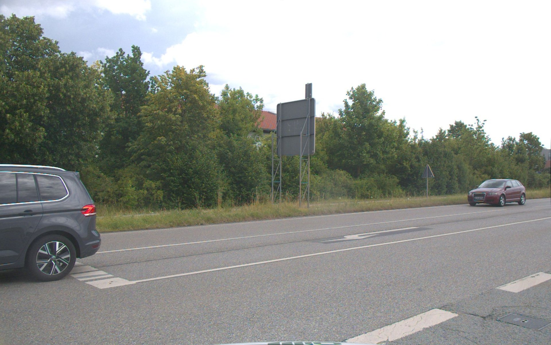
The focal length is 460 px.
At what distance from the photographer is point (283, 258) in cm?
883

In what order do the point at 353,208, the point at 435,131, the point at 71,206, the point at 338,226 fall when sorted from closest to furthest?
the point at 71,206, the point at 338,226, the point at 353,208, the point at 435,131

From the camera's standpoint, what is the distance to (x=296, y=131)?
21.6 meters

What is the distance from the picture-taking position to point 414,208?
22890 millimetres

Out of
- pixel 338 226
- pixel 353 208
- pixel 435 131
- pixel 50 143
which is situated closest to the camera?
pixel 338 226

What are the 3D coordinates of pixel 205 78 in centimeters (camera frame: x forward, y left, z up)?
(2589, 416, 488)

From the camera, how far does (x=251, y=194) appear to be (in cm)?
2608

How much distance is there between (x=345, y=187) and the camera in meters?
33.6

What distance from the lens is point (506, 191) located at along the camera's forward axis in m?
24.8

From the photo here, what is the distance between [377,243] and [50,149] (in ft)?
51.9

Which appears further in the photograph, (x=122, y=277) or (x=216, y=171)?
(x=216, y=171)

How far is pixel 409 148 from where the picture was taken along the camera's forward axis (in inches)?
1569

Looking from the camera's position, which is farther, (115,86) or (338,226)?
(115,86)

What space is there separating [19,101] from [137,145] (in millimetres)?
7192

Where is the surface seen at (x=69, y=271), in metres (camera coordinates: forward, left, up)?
(6.92, 3.14, -1.45)

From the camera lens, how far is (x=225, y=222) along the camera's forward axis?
16294mm

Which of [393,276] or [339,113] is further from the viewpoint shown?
[339,113]

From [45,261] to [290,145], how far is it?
15.8 m

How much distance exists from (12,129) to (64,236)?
14.0 m

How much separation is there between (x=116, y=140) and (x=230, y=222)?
17020 millimetres

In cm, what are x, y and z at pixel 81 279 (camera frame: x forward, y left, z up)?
(707, 302, -160)

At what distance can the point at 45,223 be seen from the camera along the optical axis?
675 cm

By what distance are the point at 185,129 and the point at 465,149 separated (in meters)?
32.5
